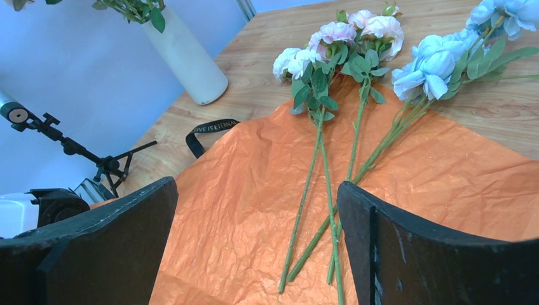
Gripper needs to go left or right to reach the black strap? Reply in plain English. Aligning the TCP with the black strap requires a shift to the left.
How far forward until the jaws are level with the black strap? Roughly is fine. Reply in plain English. Along the gripper's pointing direction, the black strap lies ahead of the fingertips by 13 inches.
